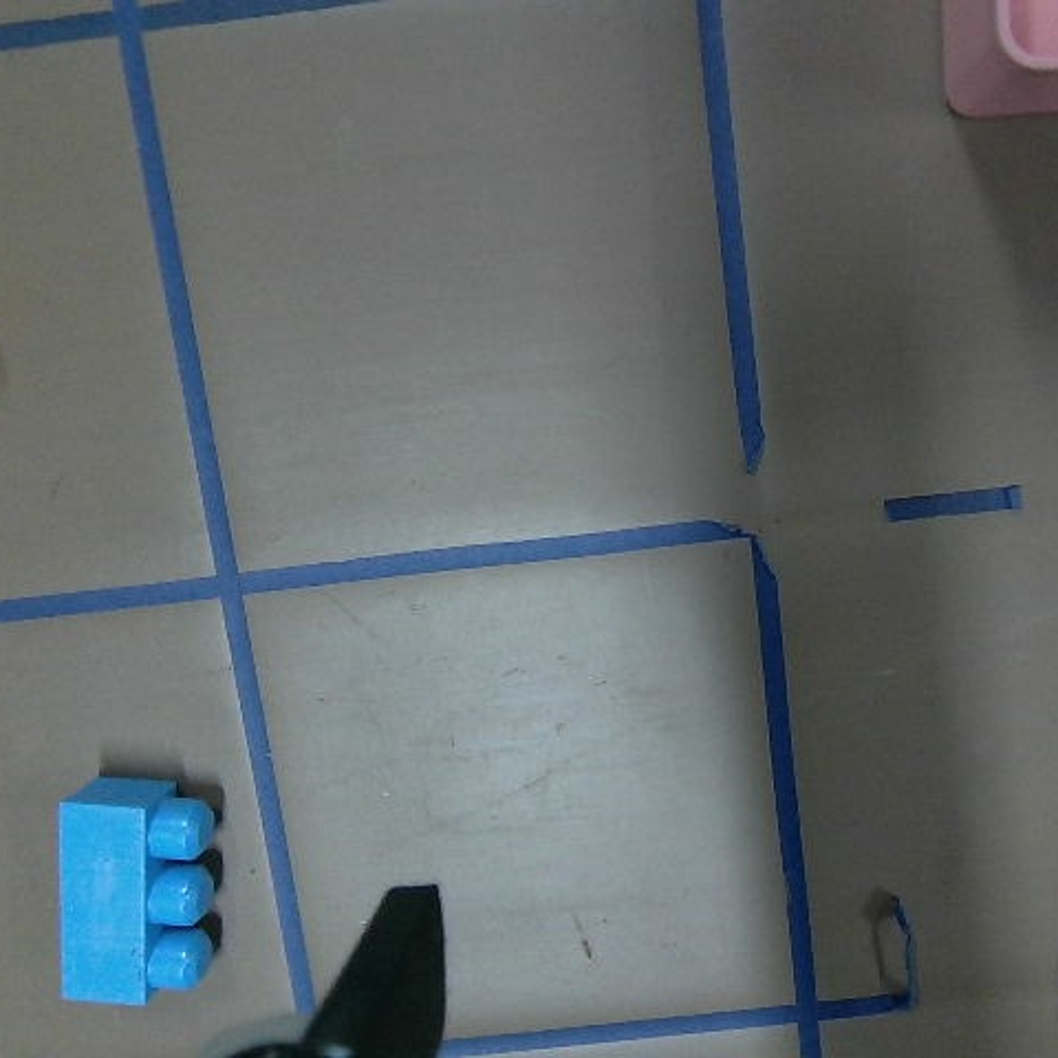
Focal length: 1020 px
What's the span of the blue block at column 135, row 893 along its longest direction? Answer: about 4.0 inches
